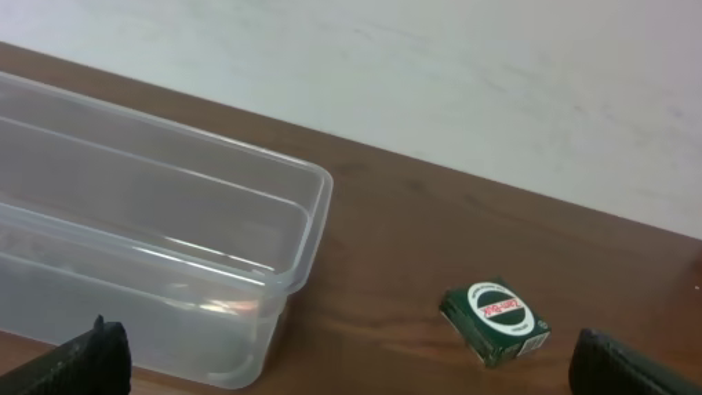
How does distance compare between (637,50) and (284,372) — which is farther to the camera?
(637,50)

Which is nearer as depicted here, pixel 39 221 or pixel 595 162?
pixel 39 221

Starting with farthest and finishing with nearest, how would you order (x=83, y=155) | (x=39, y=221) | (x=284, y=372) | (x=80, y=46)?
(x=80, y=46) > (x=83, y=155) > (x=284, y=372) > (x=39, y=221)

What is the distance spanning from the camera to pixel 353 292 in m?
0.36

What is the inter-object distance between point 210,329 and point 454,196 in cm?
39.0

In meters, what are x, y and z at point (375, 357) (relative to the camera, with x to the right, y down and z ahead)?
(0.017, 0.112, 0.314)

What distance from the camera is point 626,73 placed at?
54.9 centimetres

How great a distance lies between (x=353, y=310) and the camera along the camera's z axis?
1.140 feet

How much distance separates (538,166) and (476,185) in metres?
0.10

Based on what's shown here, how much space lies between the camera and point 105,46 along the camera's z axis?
22.65 inches

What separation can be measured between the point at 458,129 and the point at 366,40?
0.551 feet

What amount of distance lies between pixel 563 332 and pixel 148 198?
1.191ft

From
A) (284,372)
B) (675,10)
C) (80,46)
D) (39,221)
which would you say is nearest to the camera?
(39,221)

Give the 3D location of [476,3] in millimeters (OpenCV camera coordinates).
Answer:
(147, -226, 521)

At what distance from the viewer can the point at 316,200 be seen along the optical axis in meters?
0.32

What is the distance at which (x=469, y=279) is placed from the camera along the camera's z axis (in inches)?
16.67

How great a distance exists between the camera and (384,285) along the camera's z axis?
381 mm

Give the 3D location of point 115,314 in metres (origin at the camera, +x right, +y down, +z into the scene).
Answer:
(-0.123, 0.061, 0.232)

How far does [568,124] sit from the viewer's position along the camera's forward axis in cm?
58.6

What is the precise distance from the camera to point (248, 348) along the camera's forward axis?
239 millimetres

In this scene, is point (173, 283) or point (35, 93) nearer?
point (173, 283)

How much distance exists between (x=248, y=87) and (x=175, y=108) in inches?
3.81

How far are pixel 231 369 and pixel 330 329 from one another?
0.09 metres
